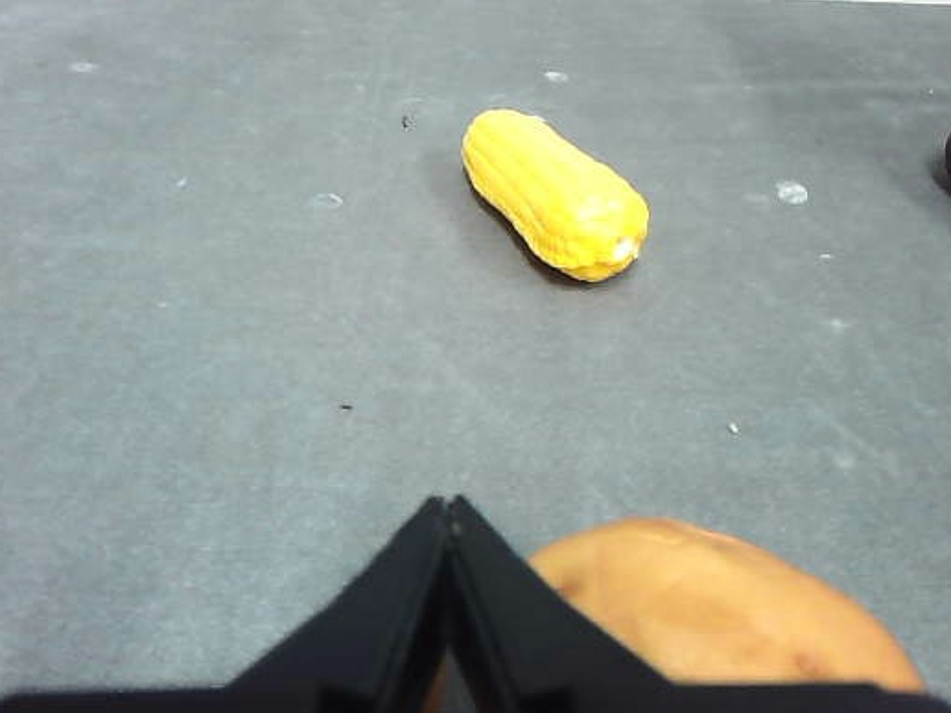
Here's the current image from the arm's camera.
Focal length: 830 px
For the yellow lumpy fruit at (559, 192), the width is 4.6 centimetres.
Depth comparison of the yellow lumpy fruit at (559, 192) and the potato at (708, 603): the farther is the yellow lumpy fruit.
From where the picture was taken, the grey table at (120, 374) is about 30.0 centimetres away.
